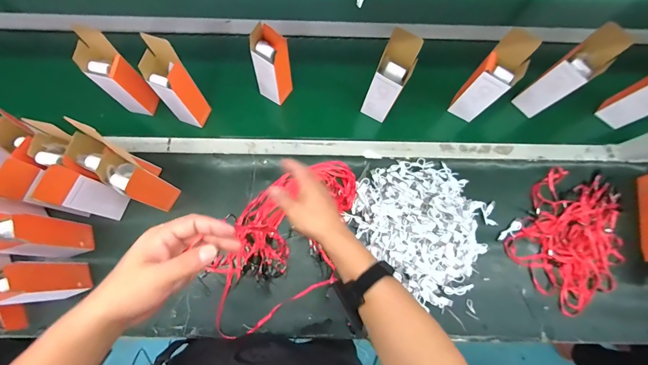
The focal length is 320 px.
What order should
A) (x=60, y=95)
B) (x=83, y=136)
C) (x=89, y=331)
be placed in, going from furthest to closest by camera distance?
(x=60, y=95)
(x=83, y=136)
(x=89, y=331)

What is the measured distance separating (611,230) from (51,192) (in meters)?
1.164

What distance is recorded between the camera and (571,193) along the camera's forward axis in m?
0.778

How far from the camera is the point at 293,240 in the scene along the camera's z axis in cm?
72.2

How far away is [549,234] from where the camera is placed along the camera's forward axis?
74.8 cm

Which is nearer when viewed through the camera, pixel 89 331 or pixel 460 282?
pixel 89 331

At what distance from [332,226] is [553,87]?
24.85 inches

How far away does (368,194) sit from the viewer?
738 mm

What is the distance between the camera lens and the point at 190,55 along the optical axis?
77.4cm

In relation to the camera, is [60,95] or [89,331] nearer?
[89,331]

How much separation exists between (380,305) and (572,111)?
2.870 feet

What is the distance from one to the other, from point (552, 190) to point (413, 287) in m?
0.430

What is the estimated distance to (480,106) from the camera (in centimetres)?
73.4

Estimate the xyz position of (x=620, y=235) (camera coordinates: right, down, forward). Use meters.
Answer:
(0.698, 0.125, 0.768)

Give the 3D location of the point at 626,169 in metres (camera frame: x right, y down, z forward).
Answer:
(0.745, -0.033, 0.803)

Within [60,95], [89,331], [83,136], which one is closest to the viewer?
[89,331]

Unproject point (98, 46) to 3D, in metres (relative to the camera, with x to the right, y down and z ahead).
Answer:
(-0.479, -0.289, 0.657)

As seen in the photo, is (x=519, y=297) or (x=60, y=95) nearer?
(x=519, y=297)

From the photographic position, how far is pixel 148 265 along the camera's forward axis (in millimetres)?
303

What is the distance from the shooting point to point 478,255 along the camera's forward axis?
2.354 ft

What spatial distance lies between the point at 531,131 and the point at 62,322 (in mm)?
1161

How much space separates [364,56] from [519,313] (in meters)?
0.707

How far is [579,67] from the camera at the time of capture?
26.36 inches
